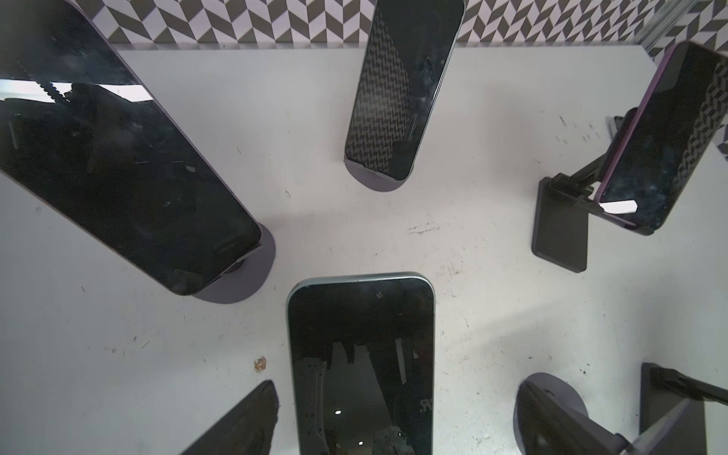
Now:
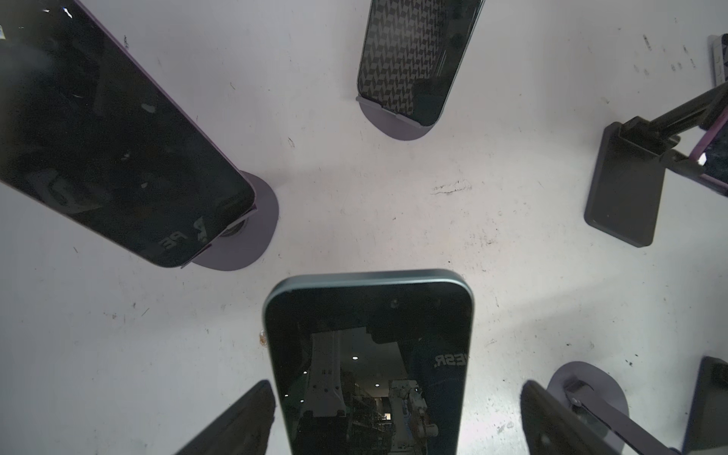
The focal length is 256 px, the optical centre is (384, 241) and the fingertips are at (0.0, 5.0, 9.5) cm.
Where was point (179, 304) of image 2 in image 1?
[178, 336]
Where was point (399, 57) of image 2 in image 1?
[375, 126]
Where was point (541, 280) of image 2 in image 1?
[502, 303]
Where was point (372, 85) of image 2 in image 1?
[351, 148]
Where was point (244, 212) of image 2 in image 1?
[251, 248]
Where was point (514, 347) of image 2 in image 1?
[484, 362]
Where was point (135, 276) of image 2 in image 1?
[138, 312]
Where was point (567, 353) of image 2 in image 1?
[530, 366]
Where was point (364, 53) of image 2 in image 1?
[349, 123]
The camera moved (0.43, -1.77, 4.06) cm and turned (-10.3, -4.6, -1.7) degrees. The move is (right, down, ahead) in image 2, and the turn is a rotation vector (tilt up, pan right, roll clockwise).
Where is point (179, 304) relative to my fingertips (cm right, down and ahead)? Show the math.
Same point in image 1: (178, 336)
Lens distortion: small
Without the rotation = (178, 336) rotated by (10.3, 4.6, 1.7) degrees = (216, 277)
Shift in x = 216 − 179 = 37 px
Pixels from centre = 216 − 384 = -168 px
Depth = (focal length × move right − pixels from centre × move ahead) / shift = (256 × 0.43 − (-168) × 4.06) / 37 = (110.08 − (-682.08)) / 37 = 792.16 / 37 = 21.4 cm
Right of the camera ≈ -17.4 cm
Down from the camera ≈ 4.9 cm
From the fingertips = (right, down, depth) − fingertips = (-17.4, 4.9, 21.4) − (0.0, 5.0, 9.5) = (-17.4, -0.1, 11.9) cm
Would closing now pinch that exact spot? no
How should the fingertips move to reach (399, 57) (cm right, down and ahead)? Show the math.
Same point in image 1: (375, 126)
Lens distortion: small, but non-square pixels can throw off triangulation
Depth by eye ≈ 20.8 cm
Right of the camera ≈ 1.2 cm
Down from the camera ≈ -14.1 cm
From the fingertips = (right, down, depth) − fingertips = (1.2, -14.1, 20.8) − (0.0, 5.0, 9.5) = (1.2, -19.1, 11.3) cm
Would closing now pinch that exact spot? no
